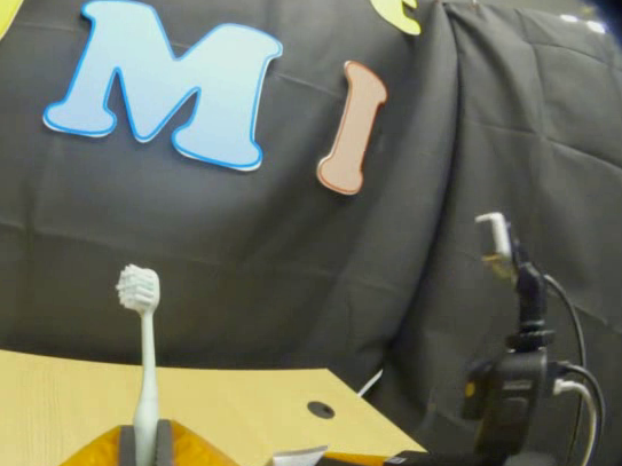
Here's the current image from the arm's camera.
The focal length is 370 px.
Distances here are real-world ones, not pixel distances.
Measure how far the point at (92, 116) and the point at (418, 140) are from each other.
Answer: Approximately 34.6 inches.
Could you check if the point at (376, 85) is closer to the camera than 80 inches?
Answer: yes
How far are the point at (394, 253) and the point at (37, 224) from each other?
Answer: My estimate is 35.2 inches.
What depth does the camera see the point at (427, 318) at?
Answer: About 39.9 inches.
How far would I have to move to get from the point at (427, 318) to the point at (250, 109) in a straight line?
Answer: I'd say 30.6 inches.
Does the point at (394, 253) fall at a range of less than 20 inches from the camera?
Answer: no
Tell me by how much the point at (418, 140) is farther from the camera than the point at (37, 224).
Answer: Approximately 22.4 inches.
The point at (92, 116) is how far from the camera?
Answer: Somewhere near 20.1 inches.
